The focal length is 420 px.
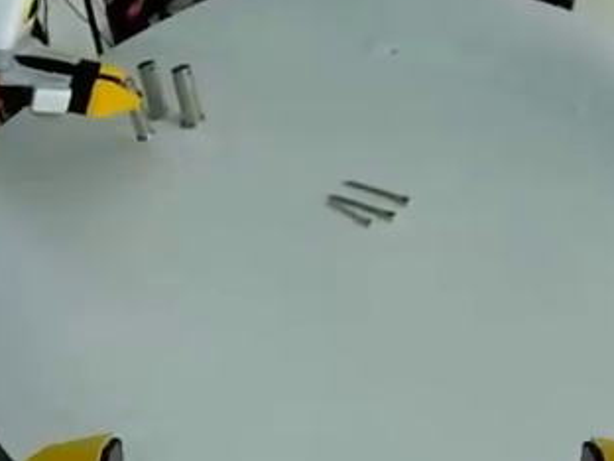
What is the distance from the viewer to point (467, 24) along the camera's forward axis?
0.61 meters

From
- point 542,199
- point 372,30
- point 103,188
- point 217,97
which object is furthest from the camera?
point 372,30

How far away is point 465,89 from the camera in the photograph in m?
0.44

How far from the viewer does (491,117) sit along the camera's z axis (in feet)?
1.30

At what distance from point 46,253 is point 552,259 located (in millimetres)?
398

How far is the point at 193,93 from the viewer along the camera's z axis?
15.31 inches

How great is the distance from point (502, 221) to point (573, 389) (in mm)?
138

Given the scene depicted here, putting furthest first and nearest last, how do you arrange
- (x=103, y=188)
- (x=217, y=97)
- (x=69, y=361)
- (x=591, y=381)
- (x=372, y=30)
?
(x=372, y=30)
(x=217, y=97)
(x=103, y=188)
(x=69, y=361)
(x=591, y=381)

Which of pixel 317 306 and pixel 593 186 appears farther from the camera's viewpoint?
pixel 593 186

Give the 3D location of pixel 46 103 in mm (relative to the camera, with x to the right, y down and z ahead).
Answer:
(-203, -102, 269)

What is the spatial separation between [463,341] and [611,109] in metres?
0.42

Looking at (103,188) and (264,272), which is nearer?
(264,272)

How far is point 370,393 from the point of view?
20.9 cm

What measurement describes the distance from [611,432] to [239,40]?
2.096 feet

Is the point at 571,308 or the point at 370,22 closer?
the point at 571,308

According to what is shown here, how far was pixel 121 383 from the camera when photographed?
221 mm

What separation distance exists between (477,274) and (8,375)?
33.2 centimetres

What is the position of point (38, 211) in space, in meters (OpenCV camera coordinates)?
(-0.258, -0.022, 0.340)

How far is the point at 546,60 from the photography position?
1.703 ft

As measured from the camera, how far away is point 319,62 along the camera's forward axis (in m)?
0.50

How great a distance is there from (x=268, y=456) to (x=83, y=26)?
224.0 centimetres

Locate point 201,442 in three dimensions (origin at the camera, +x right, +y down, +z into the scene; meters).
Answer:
(-0.057, 0.110, 0.195)

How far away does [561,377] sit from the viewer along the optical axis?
0.20m
